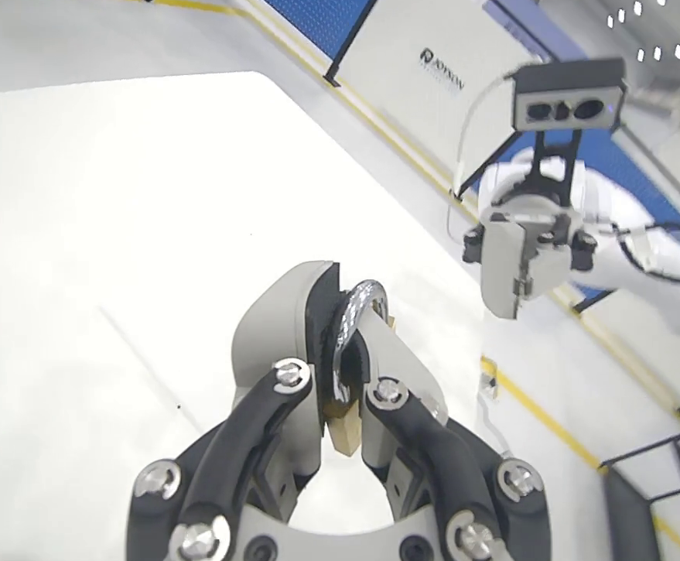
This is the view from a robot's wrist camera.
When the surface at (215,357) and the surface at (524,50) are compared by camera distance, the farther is the surface at (524,50).
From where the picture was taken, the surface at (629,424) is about two hundred sixty-three centimetres away.
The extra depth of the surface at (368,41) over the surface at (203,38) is fifty-two centimetres.
